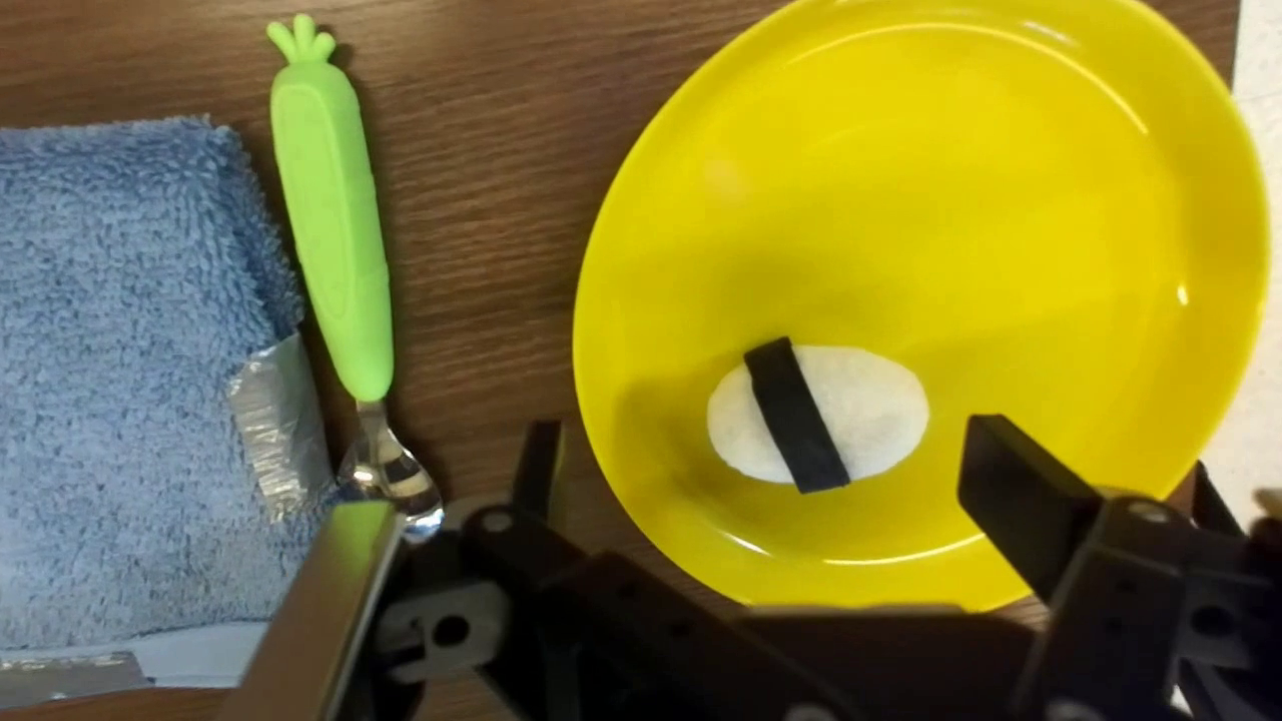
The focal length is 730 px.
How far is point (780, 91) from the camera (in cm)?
19.4
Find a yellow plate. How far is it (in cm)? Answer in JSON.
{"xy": [951, 200], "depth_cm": 20.6}
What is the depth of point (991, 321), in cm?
21.9
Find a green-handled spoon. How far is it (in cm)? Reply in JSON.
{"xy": [336, 231], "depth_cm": 18.9}
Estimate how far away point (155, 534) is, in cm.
21.0
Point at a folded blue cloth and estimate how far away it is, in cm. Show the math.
Location: (110, 381)
Opposite edges: (169, 118), (169, 641)
Span in pixels = 641 - 118 = 523 px
True span ≈ 15.0 cm
Depth = focal length · true span / span in pixels = 730 · 15.0 / 523 = 20.9 cm
